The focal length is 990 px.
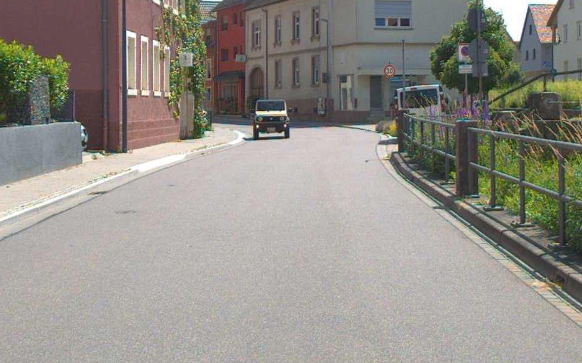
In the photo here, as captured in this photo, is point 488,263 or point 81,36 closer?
point 488,263

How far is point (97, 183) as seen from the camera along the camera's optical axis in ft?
60.1

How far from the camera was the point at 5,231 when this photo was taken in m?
11.7

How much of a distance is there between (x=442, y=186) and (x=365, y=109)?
152 feet

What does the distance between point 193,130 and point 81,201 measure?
2804 centimetres

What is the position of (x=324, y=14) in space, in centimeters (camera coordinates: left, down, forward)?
(-224, -1080, 6662)

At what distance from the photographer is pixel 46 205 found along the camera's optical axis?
1435cm

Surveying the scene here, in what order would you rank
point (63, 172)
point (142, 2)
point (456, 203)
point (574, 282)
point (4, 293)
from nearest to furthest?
point (4, 293) < point (574, 282) < point (456, 203) < point (63, 172) < point (142, 2)

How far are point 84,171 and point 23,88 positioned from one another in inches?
111

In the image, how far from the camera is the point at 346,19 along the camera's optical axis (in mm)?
63357

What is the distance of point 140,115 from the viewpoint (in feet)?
104

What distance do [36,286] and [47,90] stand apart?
13.8m

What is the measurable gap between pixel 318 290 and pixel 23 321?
7.94 ft

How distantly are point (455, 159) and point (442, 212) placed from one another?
492 centimetres

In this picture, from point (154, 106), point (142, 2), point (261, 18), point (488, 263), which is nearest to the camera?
point (488, 263)

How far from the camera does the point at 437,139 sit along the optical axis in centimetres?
1884

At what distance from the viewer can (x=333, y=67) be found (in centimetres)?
6560

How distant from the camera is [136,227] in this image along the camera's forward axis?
1203cm

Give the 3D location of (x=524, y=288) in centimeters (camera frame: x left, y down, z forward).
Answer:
(-195, 84, 829)

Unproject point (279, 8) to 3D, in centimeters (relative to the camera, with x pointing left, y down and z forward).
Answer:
(84, -1240, 7372)

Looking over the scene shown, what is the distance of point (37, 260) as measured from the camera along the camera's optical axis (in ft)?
31.2

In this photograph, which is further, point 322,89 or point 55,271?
point 322,89

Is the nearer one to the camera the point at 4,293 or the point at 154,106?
the point at 4,293
